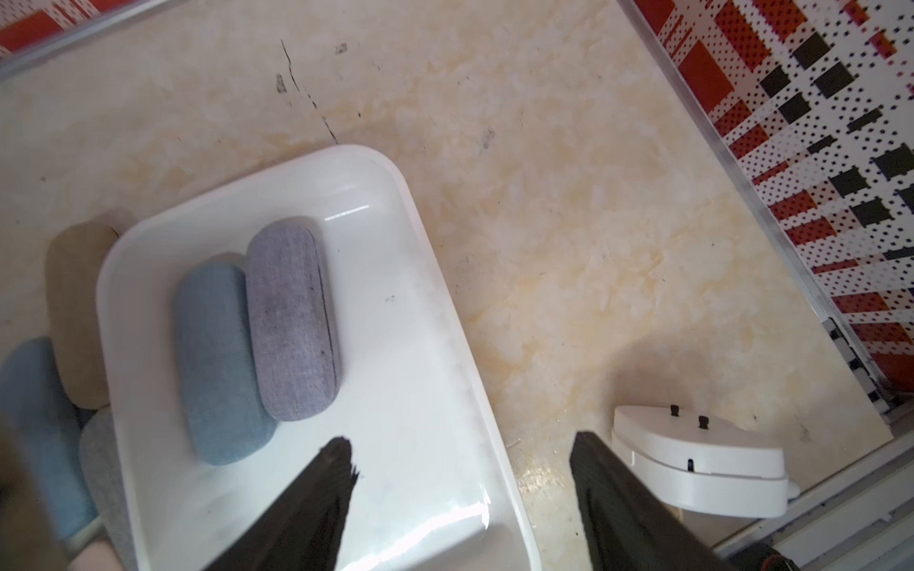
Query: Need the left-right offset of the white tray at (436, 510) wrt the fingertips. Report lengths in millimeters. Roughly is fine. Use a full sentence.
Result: I need to move sideways to line up with the white tray, and the move is 20 mm left.
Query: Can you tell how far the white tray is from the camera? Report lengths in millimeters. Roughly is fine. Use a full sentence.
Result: The range from the camera to the white tray is 274 mm.
